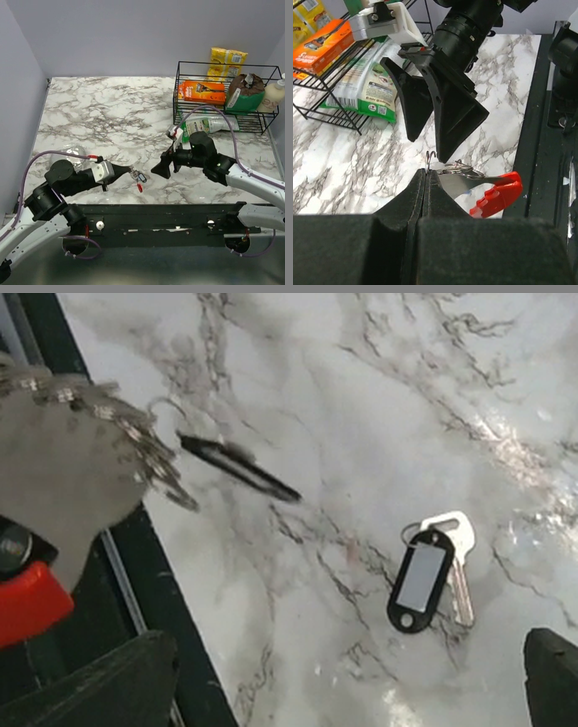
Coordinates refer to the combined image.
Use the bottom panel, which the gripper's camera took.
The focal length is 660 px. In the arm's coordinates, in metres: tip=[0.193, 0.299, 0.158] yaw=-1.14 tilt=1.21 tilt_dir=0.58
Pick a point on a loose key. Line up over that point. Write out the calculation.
Loose key: pixel (422, 580)
Where the gripper would land: (480, 703)
Offset right in the image ≈ -0.023 m
Offset up in the image ≈ 0.056 m
Image right, in the arm's axes = (cos(yaw), sin(yaw)) = (cos(-1.14), sin(-1.14)) = (0.418, -0.909)
Image up, in the arm's axes = (-sin(yaw), cos(yaw)) = (0.909, 0.418)
Move = offset right · image right + offset up · image up = -0.023 · (0.418, -0.909) + 0.056 · (0.909, 0.418) = (0.041, 0.044) m
New position = tip + move = (0.193, 0.299) + (0.041, 0.044) = (0.234, 0.343) m
Distance to move = √(0.041² + 0.044²) = 0.060 m
Lined up before moving (within 0.02 m)? 0.060 ≥ 0.02, so no
